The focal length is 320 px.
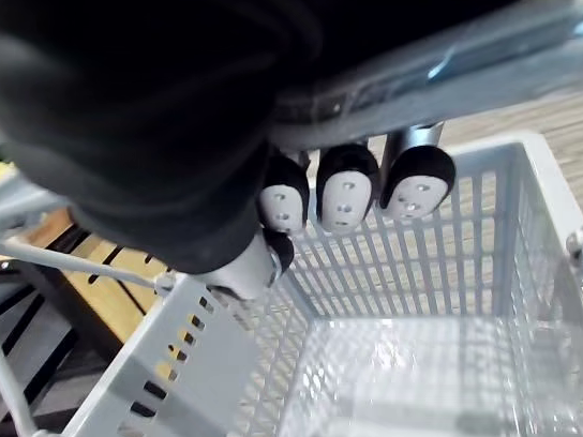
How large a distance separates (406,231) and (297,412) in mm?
227

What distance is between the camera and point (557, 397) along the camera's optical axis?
18.6 centimetres

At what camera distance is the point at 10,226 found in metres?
0.167

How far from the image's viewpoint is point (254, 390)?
1.040 ft

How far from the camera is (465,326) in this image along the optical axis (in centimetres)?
33.5

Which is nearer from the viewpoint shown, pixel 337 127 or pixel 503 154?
pixel 337 127

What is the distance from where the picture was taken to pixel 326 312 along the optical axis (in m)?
0.402

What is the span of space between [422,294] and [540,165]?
183mm

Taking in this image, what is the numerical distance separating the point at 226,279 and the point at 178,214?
33mm

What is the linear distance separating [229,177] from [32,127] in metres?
0.031

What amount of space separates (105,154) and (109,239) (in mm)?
26

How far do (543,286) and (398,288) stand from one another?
6.45 inches

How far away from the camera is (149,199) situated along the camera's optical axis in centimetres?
5.6

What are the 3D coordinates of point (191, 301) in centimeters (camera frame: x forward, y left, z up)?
(26.6, 8.5, -7.0)

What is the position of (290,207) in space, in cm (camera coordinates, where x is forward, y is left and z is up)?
(9.6, 0.0, 0.3)

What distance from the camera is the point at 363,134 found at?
0.217 feet

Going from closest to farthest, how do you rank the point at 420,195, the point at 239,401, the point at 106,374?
1. the point at 420,195
2. the point at 106,374
3. the point at 239,401

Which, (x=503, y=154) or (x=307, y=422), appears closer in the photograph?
(x=503, y=154)

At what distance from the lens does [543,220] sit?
178mm

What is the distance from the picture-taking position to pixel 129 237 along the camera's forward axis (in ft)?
0.217

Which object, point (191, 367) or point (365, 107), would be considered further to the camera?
point (191, 367)

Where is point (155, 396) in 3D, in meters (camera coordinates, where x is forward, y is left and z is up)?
(0.229, 0.101, -0.133)

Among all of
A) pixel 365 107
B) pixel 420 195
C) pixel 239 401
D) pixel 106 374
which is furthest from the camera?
pixel 239 401
